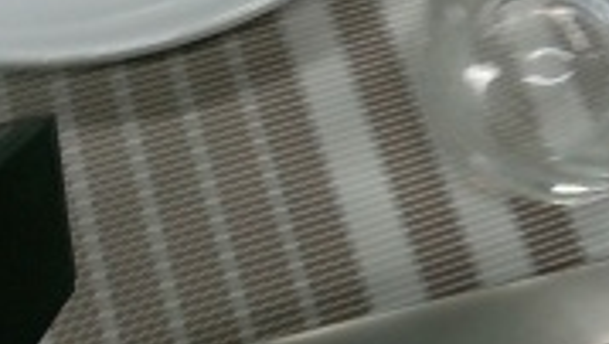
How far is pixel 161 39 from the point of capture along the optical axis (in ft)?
0.478

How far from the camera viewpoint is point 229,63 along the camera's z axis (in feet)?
0.539

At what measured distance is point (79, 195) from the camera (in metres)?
0.158

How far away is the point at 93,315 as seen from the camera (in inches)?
5.94

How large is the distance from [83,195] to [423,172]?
7.1cm

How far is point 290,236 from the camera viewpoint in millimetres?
153

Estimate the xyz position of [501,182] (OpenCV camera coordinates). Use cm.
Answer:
(4.2, 0.2, 15.5)

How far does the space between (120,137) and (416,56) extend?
0.219 feet

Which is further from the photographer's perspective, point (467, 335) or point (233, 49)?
point (233, 49)

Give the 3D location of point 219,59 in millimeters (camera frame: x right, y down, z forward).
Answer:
(-19, -25, 165)

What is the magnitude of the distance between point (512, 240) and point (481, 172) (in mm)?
16

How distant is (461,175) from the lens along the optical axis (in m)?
0.155

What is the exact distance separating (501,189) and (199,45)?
2.89 inches

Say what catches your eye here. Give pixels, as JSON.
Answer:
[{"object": "empty glass", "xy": [593, 35]}]

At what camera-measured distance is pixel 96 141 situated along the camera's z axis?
16.1 cm

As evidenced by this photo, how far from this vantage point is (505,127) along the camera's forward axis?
158mm
